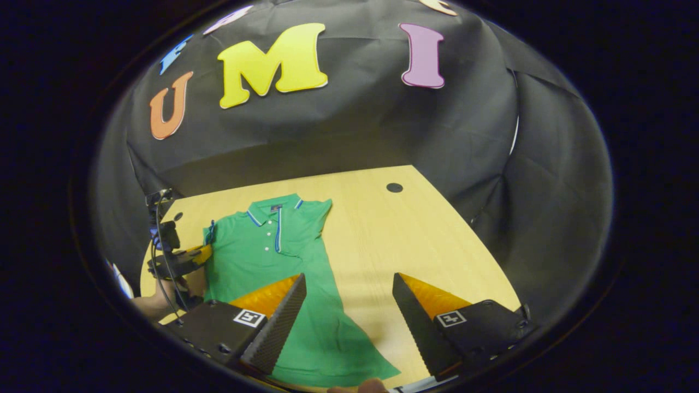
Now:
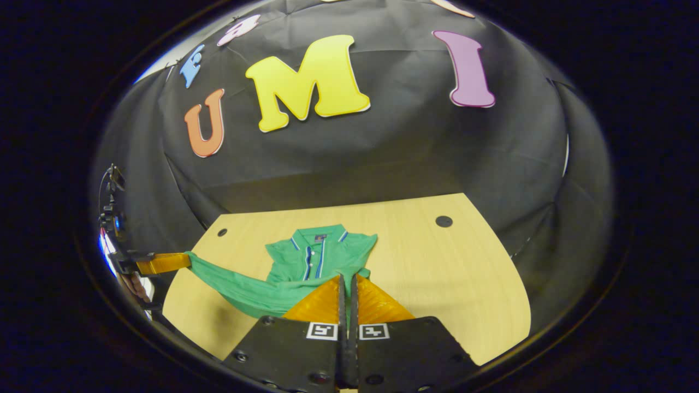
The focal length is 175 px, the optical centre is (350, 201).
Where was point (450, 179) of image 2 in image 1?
[399, 152]
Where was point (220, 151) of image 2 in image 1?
[178, 131]
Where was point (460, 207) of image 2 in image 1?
[409, 177]
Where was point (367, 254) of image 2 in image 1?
[323, 217]
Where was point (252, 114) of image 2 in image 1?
[214, 94]
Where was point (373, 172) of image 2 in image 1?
[325, 144]
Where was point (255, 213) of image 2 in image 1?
[210, 193]
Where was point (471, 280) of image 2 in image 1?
[430, 237]
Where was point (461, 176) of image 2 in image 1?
[409, 149]
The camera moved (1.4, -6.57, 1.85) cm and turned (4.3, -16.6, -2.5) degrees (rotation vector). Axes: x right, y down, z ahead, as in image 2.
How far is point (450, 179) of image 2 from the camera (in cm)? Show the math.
In image 1: (399, 152)
Lens distortion: too large to triangulate
Depth ≈ 50.0 cm
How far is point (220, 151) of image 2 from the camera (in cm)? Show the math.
In image 1: (178, 131)
Lens distortion: too large to triangulate
Depth ≈ 48.8 cm
